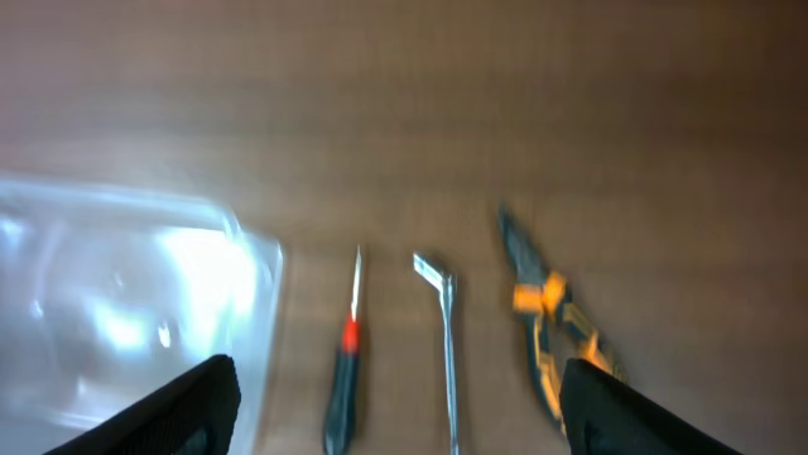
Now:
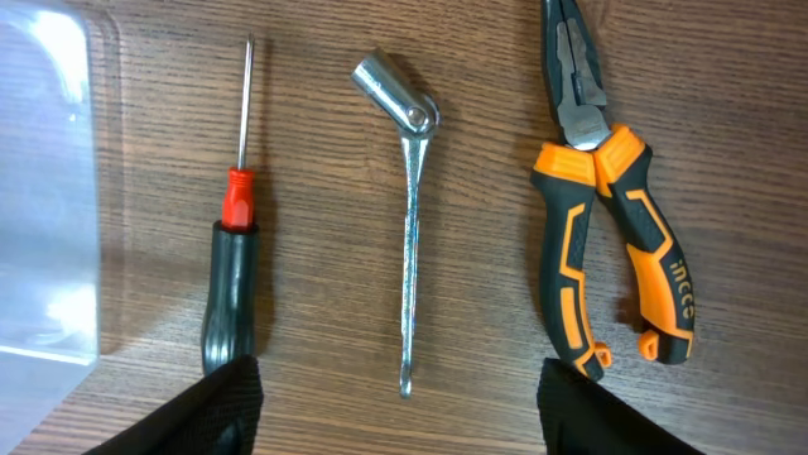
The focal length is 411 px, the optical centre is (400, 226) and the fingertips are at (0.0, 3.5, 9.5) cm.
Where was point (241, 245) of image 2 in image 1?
[352, 362]
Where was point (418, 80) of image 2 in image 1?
[443, 264]
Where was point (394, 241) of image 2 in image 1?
[439, 358]
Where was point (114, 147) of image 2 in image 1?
[284, 312]
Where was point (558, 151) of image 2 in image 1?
[522, 288]
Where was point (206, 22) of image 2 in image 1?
[336, 244]
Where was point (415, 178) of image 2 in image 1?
[448, 312]
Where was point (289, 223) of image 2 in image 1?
[377, 351]
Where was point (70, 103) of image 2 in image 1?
[266, 290]
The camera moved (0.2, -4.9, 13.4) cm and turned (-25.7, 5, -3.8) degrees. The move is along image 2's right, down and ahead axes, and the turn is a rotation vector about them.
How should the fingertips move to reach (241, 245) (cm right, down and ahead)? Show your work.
In image 1: (352, 362)
Lens distortion: small
With the camera's turn undone = (352, 362) rotated by (25.7, -5, 3.8) degrees = (315, 169)
Disparity in y = 169 - 245 = -76 px
Pixels from centre = 169 - 226 = -57 px
Depth = (focal length * move down - pixels from centre * move ahead) / disparity = (411 * (-4.9) - (-57) * 13.4) / (-76) = (-2013.9 - (-763.8)) / (-76) = -1250.1 / (-76) = 16.4 cm
Right of the camera = (x - centre x) * depth / focal length = (241 - 400) * 16.4 / 411 = -6.3 cm
Down from the camera = (y - centre y) * depth / focal length = (245 - 226) * 16.4 / 411 = 0.8 cm
From the fingertips = (right, down, depth) - fingertips = (-6.3, 0.8, 16.4) - (0.0, 3.5, 9.5) = (-6.3, -2.7, 6.9) cm
Would closing now pinch that exact spot? no
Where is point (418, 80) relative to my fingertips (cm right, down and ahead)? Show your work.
In image 1: (443, 264)
Lens distortion: small
With the camera's turn undone = (443, 264) rotated by (25.7, -5, 3.8) degrees = (412, 75)
Disparity in x = 412 - 418 = -6 px, too small to triangulate
Depth ~ 15.6 cm
Right of the camera = (x - centre x) * depth / focal length = (418 - 400) * 15.6 / 411 = 0.7 cm
Down from the camera = (y - centre y) * depth / focal length = (80 - 226) * 15.6 / 411 = -5.5 cm
From the fingertips = (right, down, depth) - fingertips = (0.7, -5.5, 15.6) - (0.0, 3.5, 9.5) = (0.7, -9.0, 6.1) cm
Would closing now pinch that exact spot? no
